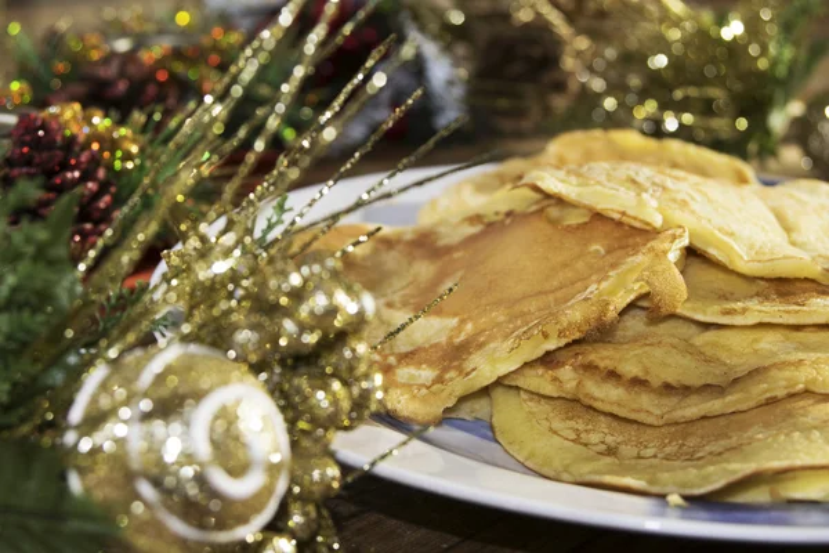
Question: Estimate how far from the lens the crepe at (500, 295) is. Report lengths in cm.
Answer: about 46.1 cm

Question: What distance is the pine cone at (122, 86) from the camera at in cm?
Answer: about 67.6 cm

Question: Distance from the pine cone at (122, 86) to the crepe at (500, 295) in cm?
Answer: about 29.6 cm

